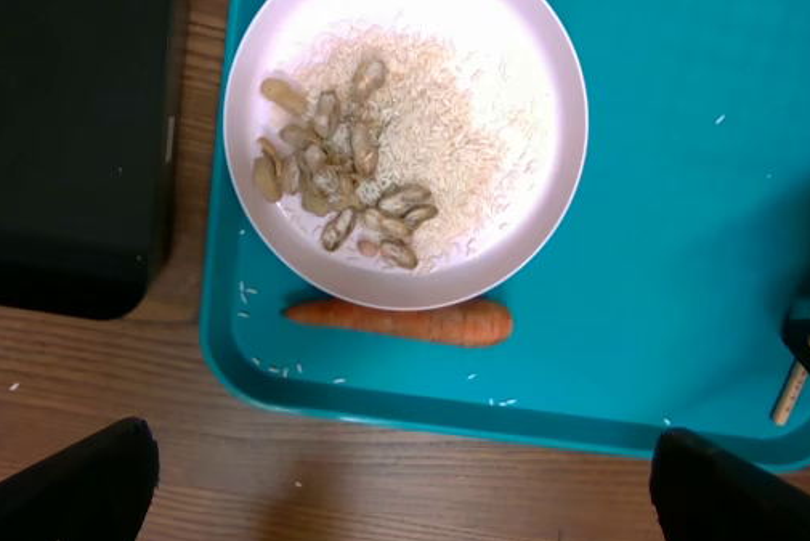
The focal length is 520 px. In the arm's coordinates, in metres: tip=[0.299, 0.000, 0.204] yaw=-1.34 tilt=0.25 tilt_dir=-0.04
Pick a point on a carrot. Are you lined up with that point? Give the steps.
Carrot: pixel (473, 325)
Where the gripper would land: (379, 246)
Offset right in the image ≈ 0.052 m
Offset up in the image ≈ -0.041 m
Image right, in the arm's axes = (cos(yaw), sin(yaw)) = (cos(-1.34), sin(-1.34)) = (0.229, -0.973)
Image up, in the arm's axes = (-sin(yaw), cos(yaw)) = (0.973, 0.229)
Move = offset right × image right + offset up × image up = 0.052 × (0.229, -0.973) + (-0.041) × (0.973, 0.229) = (-0.028, -0.060) m
New position = tip + move = (0.299, 0.000) + (-0.028, -0.060) = (0.271, -0.060) m
Length of the move = √((-0.028)² + (-0.060)²) = 0.066 m
Lined up (within 0.02 m)? 0.066 ≥ 0.02, so no
